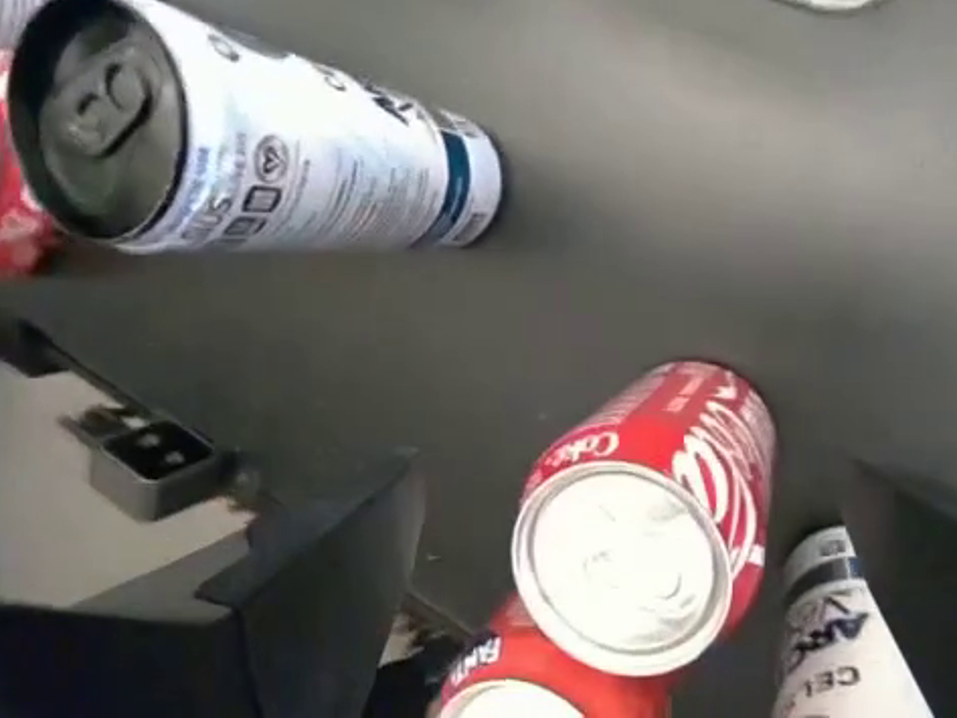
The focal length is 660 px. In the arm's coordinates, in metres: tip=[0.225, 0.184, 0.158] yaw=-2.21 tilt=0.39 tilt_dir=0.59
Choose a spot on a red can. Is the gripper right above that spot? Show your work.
Red can: at (652, 524)
Spot straight below the gripper: (749, 318)
Error right in the image ≈ -0.005 m
Error up in the image ≈ -0.027 m
Image right, in the arm's axes = (cos(yaw), sin(yaw)) = (cos(-2.21), sin(-2.21)) = (-0.597, -0.803)
Image up, in the arm's axes = (-sin(yaw), cos(yaw)) = (0.803, -0.597)
Move = error right · image right + error up · image up = -0.005 · (-0.597, -0.803) + (-0.027) · (0.803, -0.597) = (-0.019, 0.020) m
Goal = tip + move = (0.225, 0.184) + (-0.019, 0.020) = (0.206, 0.204) m
Length of the move = √((-0.019)² + 0.020²) = 0.028 m
Lined up (within 0.02 m)? 0.028 ≥ 0.02, so no
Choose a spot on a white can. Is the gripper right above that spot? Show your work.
White can: at (834, 638)
Spot straight below the gripper: (749, 318)
Error right in the image ≈ 0.039 m
Error up in the image ≈ -0.084 m
Image right, in the arm's axes = (cos(yaw), sin(yaw)) = (cos(-2.21), sin(-2.21)) = (-0.597, -0.803)
Image up, in the arm's axes = (-sin(yaw), cos(yaw)) = (0.803, -0.597)
Move = error right · image right + error up · image up = 0.039 · (-0.597, -0.803) + (-0.084) · (0.803, -0.597) = (-0.091, 0.019) m
Goal = tip + move = (0.225, 0.184) + (-0.091, 0.019) = (0.134, 0.203) m
Length of the move = √((-0.091)² + 0.019²) = 0.093 m
Lined up (within 0.02 m)? 0.093 ≥ 0.02, so no
